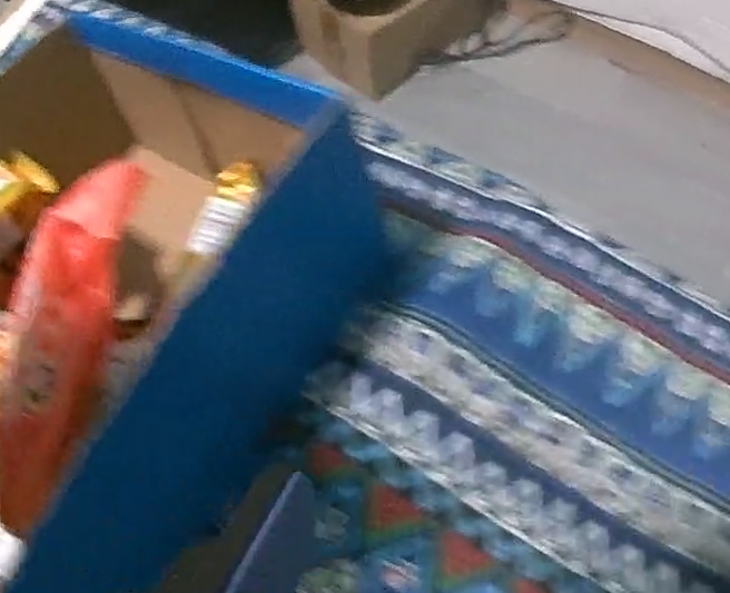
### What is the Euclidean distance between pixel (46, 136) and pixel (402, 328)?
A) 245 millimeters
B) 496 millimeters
A)

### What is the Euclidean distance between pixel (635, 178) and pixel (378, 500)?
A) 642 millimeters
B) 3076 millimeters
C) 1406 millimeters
A)

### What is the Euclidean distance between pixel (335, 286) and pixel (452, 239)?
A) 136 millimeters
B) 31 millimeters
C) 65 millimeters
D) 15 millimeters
C)

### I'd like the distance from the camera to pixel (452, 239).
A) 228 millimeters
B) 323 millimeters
B)

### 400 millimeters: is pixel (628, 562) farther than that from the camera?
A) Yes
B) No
B)

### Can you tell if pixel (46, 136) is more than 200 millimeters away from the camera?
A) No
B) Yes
B)

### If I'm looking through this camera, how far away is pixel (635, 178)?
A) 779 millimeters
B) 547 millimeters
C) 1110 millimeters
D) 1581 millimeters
A)

